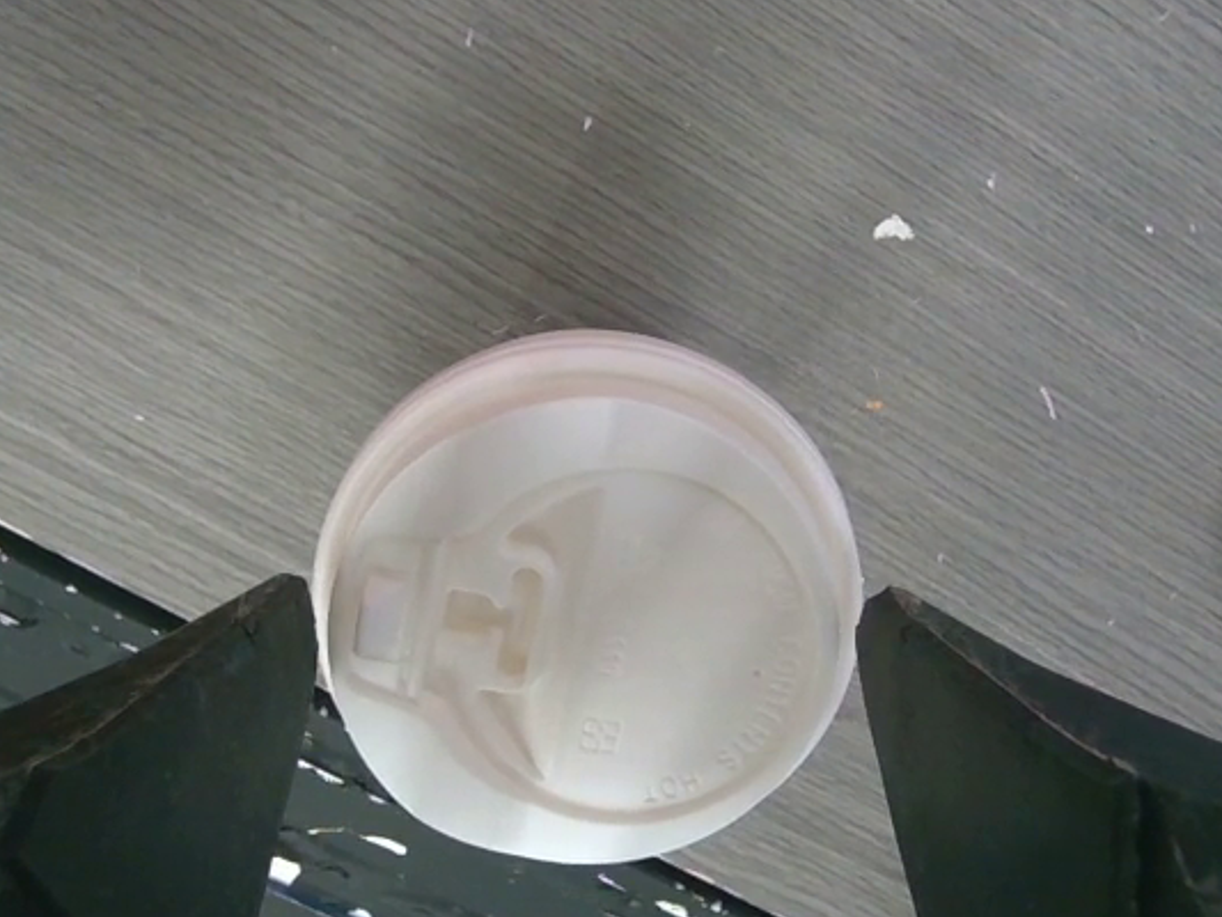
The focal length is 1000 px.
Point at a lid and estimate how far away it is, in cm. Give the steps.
Pixel: (585, 562)
Edges: (586, 333), (586, 860)
Apparent size = 860 - 333 = 527 px
Physical size ≈ 8.5 cm
Distance from the camera = focal length · physical size / apparent size = 1000 · 8.5 / 527 = 16.1 cm
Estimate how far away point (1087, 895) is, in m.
0.081
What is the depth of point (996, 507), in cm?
27.8
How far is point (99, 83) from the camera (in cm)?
24.1
